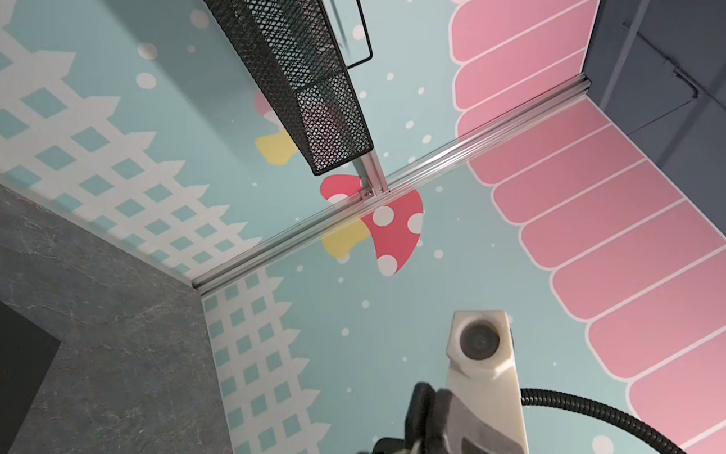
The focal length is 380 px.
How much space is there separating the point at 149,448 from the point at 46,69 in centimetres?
43.3

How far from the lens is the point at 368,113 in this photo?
69.2 centimetres

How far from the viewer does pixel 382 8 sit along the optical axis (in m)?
0.563

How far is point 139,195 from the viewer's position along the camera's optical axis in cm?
63.7

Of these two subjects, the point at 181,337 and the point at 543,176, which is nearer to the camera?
the point at 181,337

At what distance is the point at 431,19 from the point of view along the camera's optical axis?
604 millimetres

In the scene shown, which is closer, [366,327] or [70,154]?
[70,154]

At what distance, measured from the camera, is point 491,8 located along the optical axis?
632 millimetres

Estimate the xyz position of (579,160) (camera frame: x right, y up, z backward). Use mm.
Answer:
(456, 130, -763)

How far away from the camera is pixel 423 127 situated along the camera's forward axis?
2.529ft

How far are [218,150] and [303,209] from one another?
0.740ft

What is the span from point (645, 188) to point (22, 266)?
972 mm

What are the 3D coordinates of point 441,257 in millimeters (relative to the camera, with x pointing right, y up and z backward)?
(162, -58, -747)

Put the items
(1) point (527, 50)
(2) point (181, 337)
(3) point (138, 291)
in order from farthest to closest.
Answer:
(1) point (527, 50) → (2) point (181, 337) → (3) point (138, 291)

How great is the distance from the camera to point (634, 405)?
54.3 cm

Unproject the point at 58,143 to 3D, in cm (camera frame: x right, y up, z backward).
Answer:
(-38.6, 9.7, -53.3)

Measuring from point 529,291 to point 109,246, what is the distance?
701 millimetres

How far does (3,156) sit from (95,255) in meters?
0.145

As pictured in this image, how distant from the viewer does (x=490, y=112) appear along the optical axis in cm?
81.7

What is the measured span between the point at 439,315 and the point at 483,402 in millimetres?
522

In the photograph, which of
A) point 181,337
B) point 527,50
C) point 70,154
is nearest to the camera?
point 70,154

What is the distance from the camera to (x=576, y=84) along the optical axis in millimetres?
828

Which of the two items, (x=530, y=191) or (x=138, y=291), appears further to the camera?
(x=530, y=191)
